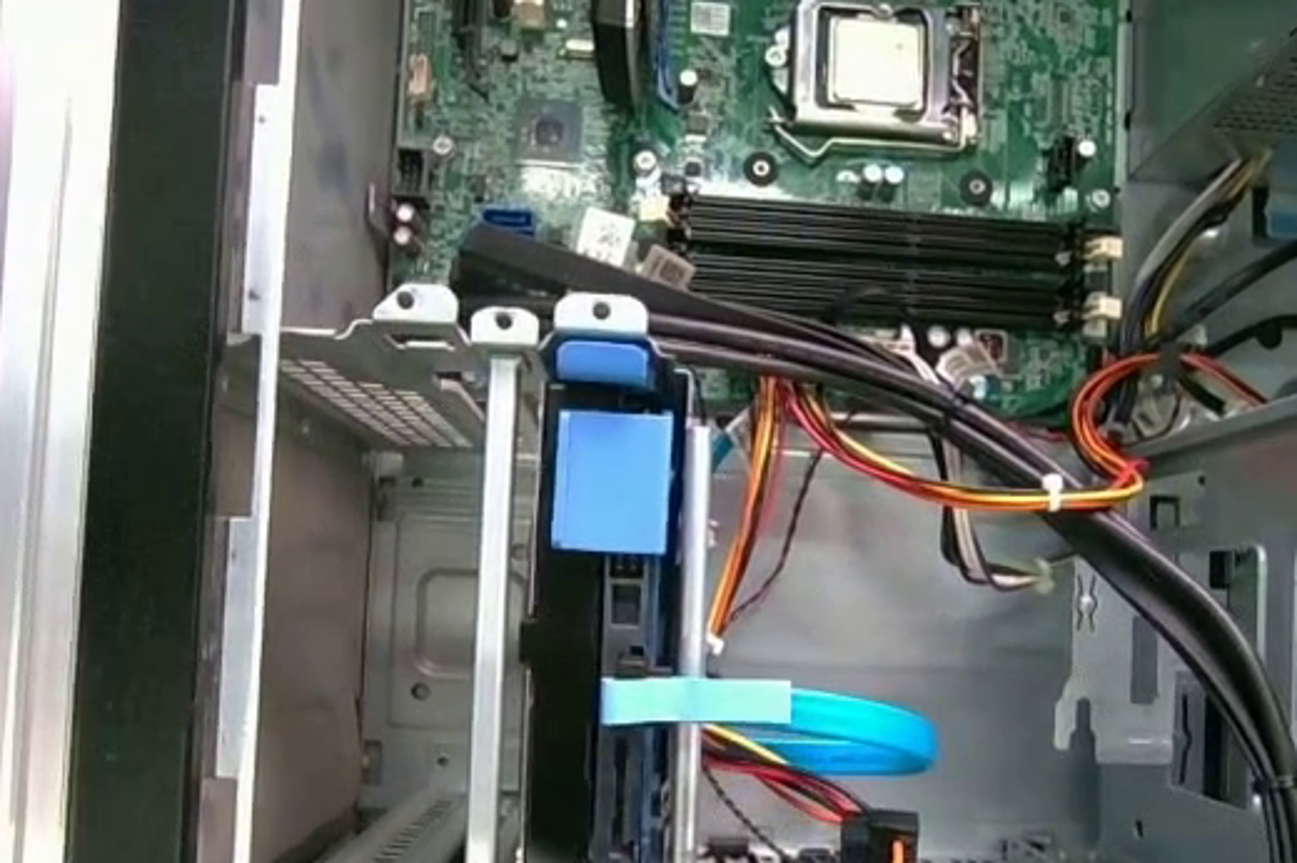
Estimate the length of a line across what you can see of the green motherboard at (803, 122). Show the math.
Real span ≈ 24.6 cm
Opposite edges: (397, 122), (1116, 122)
Apparent span = 1116 - 397 = 719 px
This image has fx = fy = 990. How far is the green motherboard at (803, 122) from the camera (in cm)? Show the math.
Distance from the camera = focal length * real span / apparent span = 990 * 24.6 / 719 = 33.9 cm
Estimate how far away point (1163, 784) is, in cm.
30.2
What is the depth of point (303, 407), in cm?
24.4
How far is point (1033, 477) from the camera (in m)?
0.261
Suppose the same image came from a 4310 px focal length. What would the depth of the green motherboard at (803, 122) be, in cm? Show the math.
Distance from the camera = focal length * real span / apparent span = 4310 * 24.6 / 719 = 147.5 cm
